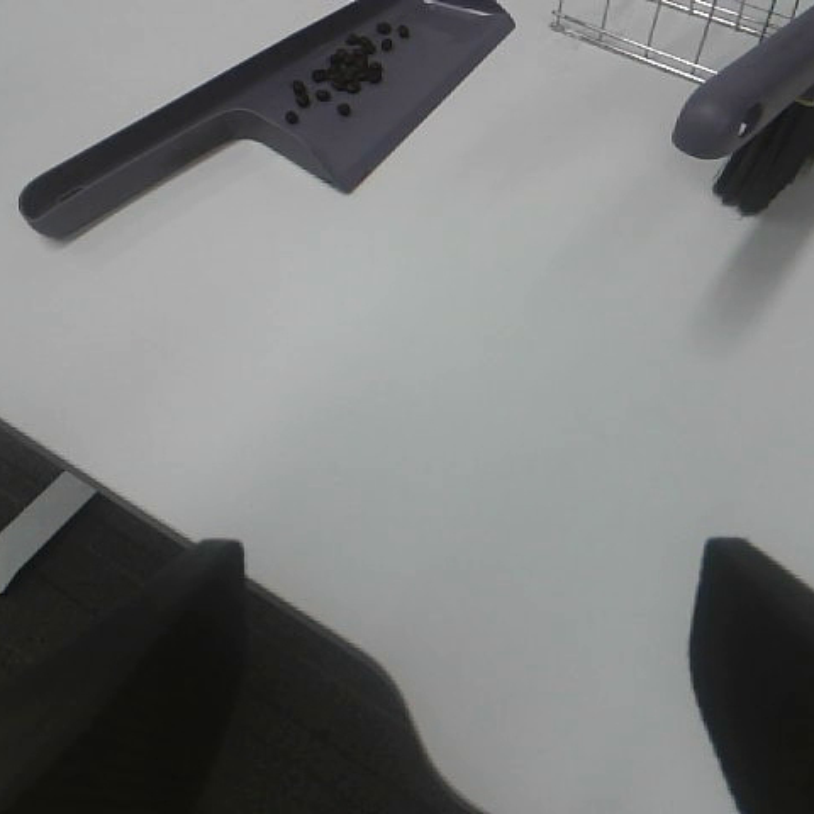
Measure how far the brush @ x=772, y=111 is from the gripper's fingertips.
I'd put it at 0.327 m.
